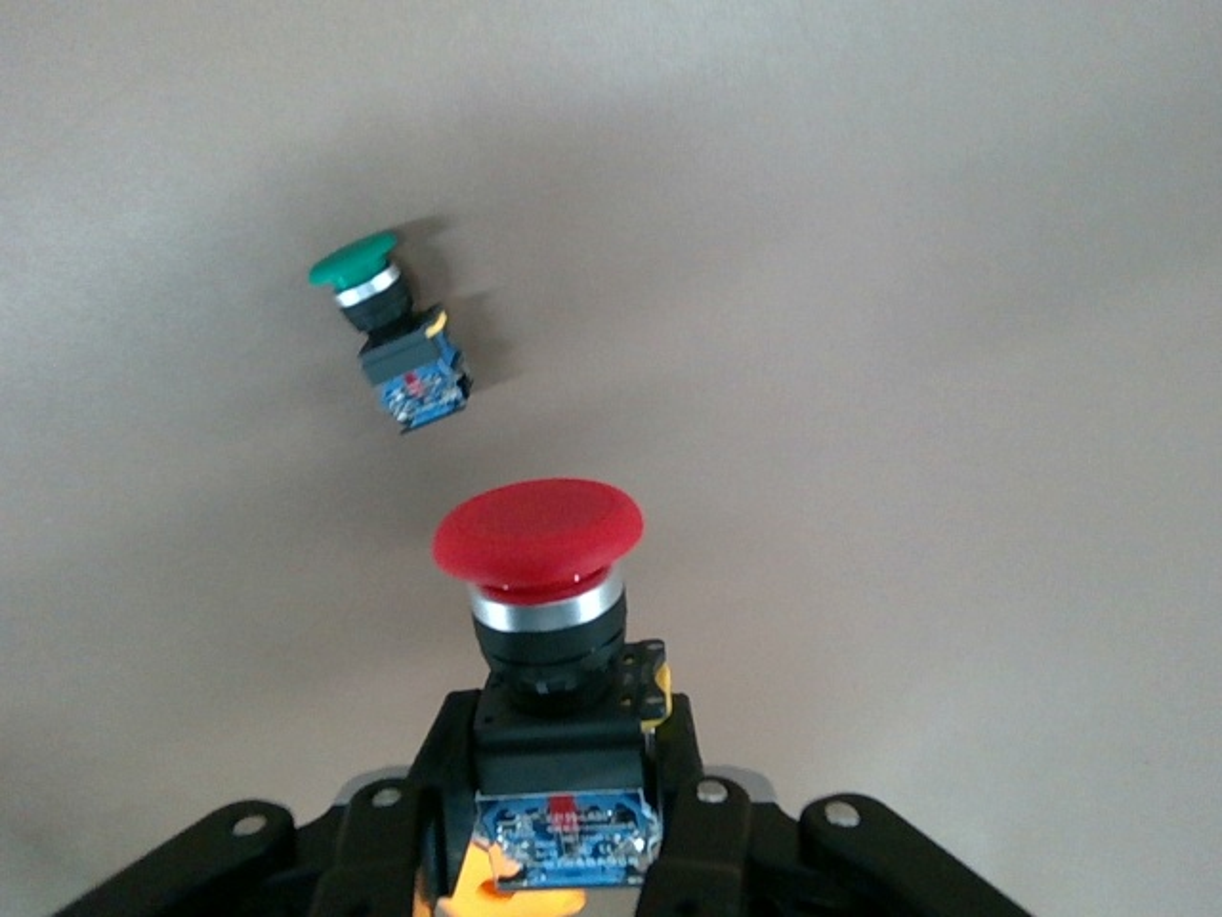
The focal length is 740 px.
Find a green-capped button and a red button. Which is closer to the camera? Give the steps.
Green-capped button: pixel (358, 262), depth ≈ 29.6 cm
Red button: pixel (537, 543), depth ≈ 13.1 cm
Compare the depths: 13.1 < 29.6
Answer: red button
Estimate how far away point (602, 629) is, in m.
0.14
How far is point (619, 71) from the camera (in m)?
0.29
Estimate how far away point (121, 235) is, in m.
0.31
